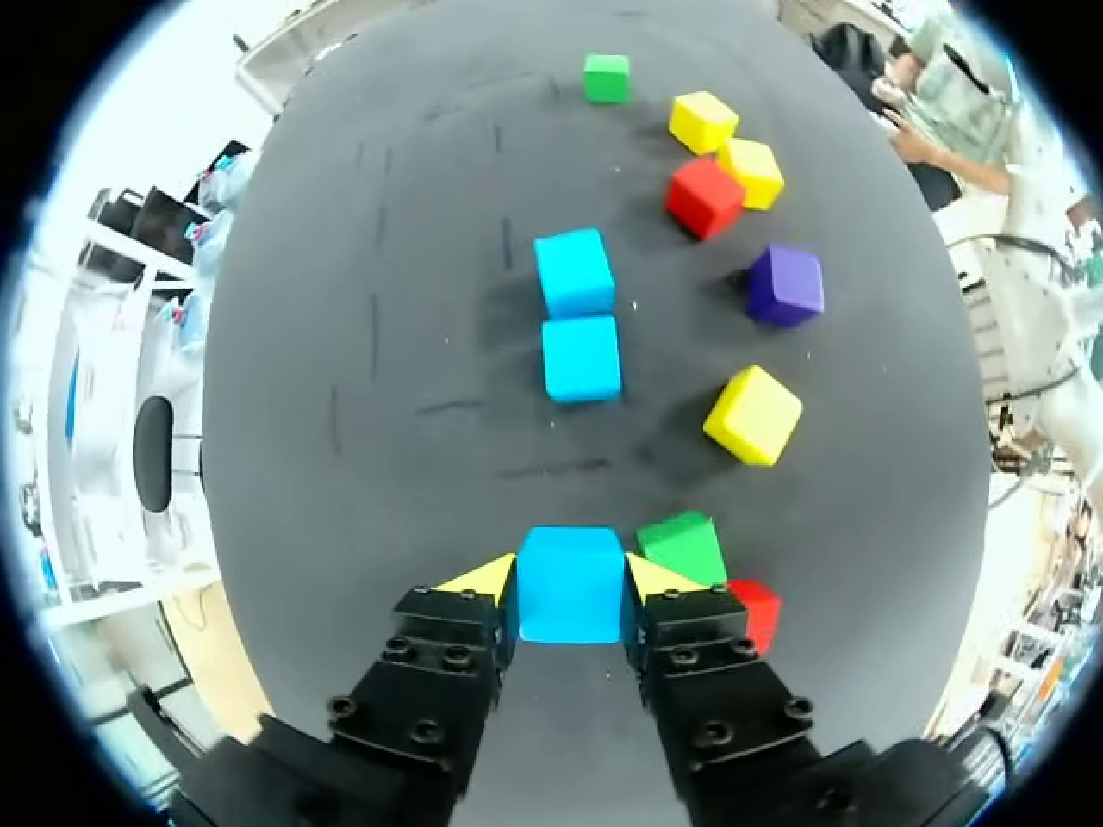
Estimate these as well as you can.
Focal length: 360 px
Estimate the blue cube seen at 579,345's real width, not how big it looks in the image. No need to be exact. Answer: 1 inch
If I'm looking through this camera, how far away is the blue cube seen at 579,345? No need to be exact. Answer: 6 inches
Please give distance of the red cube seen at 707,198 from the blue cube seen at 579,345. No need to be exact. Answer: 4 inches
